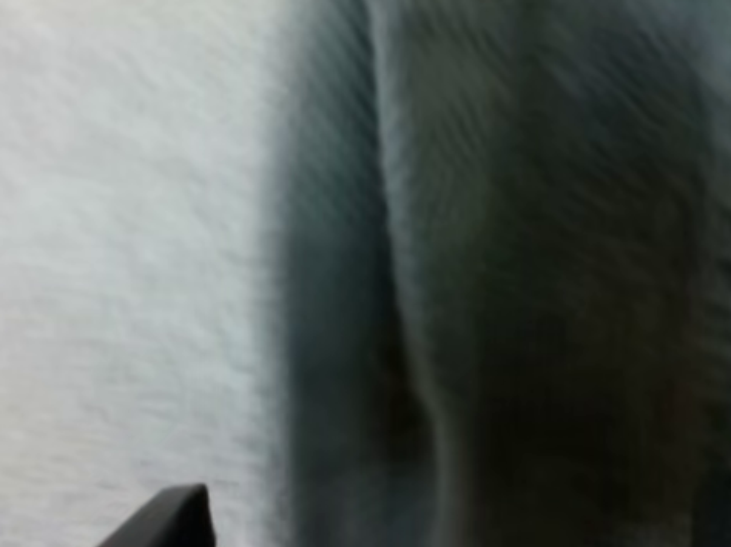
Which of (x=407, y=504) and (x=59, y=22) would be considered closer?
(x=407, y=504)

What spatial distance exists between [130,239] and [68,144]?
1.07 inches

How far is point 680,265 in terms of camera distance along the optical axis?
14.6cm

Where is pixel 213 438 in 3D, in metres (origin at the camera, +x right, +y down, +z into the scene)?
(-0.035, 0.039, 0.219)

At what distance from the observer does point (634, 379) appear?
0.508ft

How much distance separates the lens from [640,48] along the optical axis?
14.2 centimetres

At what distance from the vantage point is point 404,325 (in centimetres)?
14.7

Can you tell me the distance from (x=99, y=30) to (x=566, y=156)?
11.0 centimetres

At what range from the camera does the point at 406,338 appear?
0.478 ft

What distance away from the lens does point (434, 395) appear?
0.146 metres

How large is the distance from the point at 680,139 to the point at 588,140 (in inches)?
0.60

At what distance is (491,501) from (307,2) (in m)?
0.099

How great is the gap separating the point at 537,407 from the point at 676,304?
1.30 inches

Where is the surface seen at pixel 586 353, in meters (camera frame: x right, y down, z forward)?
(0.038, 0.014, 0.159)

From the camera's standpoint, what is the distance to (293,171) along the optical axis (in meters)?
0.184

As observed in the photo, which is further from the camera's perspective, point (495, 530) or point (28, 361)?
point (28, 361)

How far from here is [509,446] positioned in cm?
17.3

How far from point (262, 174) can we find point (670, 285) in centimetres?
8.3

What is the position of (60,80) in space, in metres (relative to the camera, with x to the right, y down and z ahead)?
(-0.069, -0.044, 0.219)

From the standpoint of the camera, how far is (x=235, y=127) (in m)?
0.190
